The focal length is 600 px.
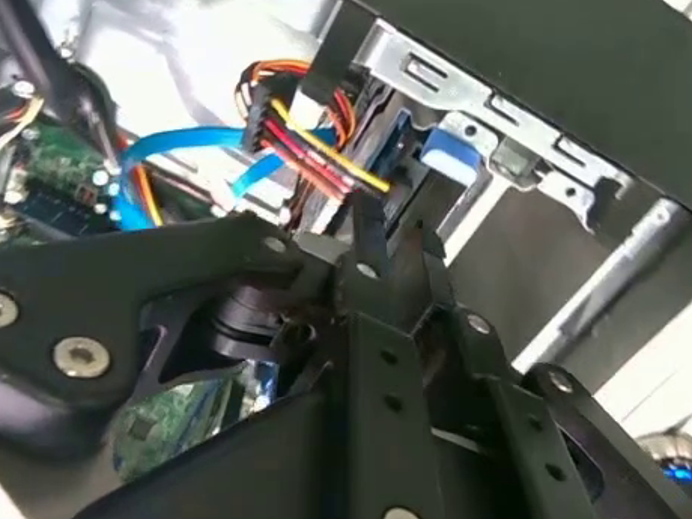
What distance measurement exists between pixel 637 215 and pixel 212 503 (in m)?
0.15

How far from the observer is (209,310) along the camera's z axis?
4.00 inches

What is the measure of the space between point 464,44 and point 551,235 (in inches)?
5.07

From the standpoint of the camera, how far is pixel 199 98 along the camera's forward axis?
0.33 metres

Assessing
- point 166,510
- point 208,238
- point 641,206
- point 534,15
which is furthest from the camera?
point 641,206

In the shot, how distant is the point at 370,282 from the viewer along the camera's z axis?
0.388ft

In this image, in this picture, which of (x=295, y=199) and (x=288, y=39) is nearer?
(x=295, y=199)

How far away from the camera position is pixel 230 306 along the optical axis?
0.10 m

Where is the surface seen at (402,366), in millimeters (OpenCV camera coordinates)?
(9, 16, 90)

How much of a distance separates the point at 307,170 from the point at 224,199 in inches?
4.44

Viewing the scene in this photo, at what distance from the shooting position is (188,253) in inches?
3.77

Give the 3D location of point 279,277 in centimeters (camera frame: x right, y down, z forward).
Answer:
(-1.2, 0.3, 10.6)

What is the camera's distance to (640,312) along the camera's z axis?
0.18 m

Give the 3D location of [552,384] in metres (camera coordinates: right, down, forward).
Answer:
(0.040, 0.024, 0.115)

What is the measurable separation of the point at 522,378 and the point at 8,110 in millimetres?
277

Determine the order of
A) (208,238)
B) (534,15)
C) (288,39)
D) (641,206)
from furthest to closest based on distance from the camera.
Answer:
(288,39), (641,206), (534,15), (208,238)

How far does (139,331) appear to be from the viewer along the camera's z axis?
0.08 metres

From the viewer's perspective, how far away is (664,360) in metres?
0.40

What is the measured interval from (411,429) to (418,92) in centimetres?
10.1

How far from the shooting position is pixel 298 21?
0.482 ft

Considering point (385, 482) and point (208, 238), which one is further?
point (208, 238)

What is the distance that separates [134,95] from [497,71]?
0.24 meters

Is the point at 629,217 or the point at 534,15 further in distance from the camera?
the point at 629,217
